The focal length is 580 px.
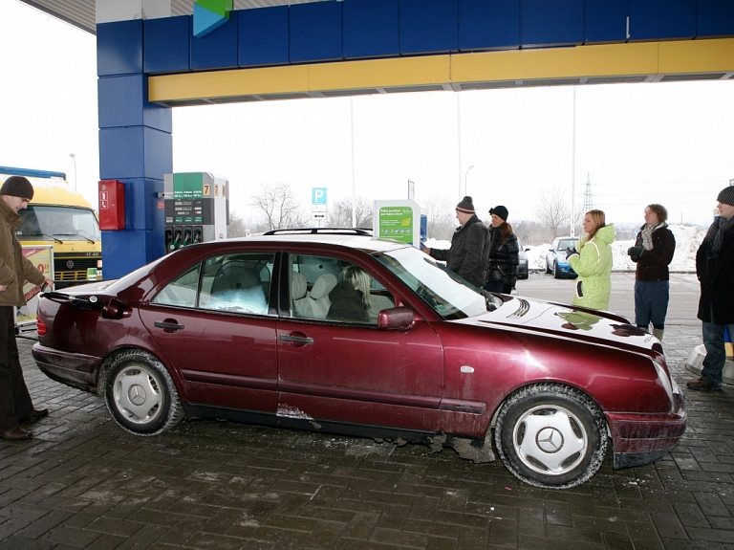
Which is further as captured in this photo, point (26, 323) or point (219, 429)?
point (26, 323)

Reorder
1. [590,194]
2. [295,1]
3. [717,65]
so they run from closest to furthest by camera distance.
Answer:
[717,65] < [295,1] < [590,194]

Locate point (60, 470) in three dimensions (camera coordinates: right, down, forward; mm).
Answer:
(-2061, 1312, 3934)

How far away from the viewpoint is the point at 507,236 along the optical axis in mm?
7398

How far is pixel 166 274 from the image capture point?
4.59m

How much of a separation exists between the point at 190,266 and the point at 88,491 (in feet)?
5.64

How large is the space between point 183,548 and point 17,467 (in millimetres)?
1788

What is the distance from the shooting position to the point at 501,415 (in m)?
3.65

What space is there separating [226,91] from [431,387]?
285 inches

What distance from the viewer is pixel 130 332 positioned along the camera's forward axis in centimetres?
448

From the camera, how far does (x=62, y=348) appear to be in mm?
4781

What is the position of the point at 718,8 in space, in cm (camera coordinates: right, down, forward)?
(460, -349, 766)

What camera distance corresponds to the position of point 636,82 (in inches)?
332

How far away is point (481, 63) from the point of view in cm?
841

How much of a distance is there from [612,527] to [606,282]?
10.3ft

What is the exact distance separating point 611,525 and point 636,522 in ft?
0.50

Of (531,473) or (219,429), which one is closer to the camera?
(531,473)

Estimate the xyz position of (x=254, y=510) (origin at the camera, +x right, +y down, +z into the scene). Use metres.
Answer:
(-0.64, 1.35, 3.36)

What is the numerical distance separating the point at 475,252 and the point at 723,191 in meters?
2.42

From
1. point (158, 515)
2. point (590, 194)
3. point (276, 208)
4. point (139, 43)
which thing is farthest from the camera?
point (590, 194)

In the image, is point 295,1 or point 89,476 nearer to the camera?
point 89,476

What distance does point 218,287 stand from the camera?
4422 mm

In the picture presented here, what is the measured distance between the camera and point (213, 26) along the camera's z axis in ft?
29.9
